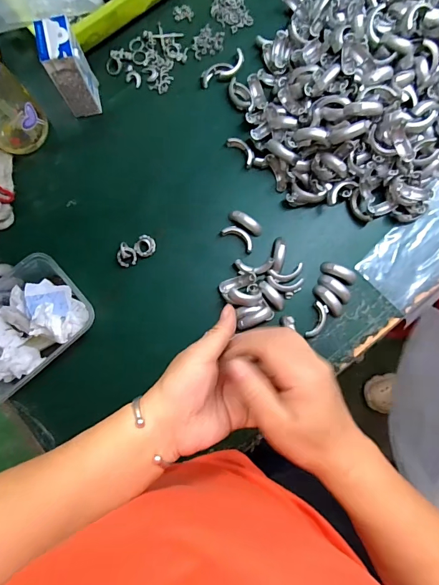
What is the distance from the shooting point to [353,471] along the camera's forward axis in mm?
274

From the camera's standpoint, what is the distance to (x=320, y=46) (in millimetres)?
509

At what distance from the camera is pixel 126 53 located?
53.7 cm

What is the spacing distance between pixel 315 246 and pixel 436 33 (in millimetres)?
300

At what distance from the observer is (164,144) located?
0.54 metres

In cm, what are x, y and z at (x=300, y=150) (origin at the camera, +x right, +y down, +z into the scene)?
(10.9, -19.0, 50.4)

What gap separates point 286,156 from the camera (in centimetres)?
49.8

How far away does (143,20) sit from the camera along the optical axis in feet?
1.82

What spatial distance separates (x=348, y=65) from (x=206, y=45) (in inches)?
8.05

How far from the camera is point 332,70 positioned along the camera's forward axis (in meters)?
0.48

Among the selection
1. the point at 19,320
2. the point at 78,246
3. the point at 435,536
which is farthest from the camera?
the point at 78,246

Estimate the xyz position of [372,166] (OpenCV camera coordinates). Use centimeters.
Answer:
(20.1, -16.5, 49.6)

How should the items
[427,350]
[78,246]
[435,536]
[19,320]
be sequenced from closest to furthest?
[435,536] < [19,320] < [78,246] < [427,350]

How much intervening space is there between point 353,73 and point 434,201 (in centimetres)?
20.6

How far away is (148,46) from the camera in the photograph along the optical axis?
0.54 m

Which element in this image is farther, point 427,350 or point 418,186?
point 427,350

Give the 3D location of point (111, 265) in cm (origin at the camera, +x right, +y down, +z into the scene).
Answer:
(-14.6, -3.7, 50.9)

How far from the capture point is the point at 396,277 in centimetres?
51.2

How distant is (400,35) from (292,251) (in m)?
0.30

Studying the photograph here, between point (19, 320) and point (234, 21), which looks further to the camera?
point (234, 21)

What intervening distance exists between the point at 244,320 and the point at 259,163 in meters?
0.22

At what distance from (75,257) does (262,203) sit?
0.27m

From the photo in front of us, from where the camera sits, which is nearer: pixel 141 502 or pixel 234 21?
pixel 141 502
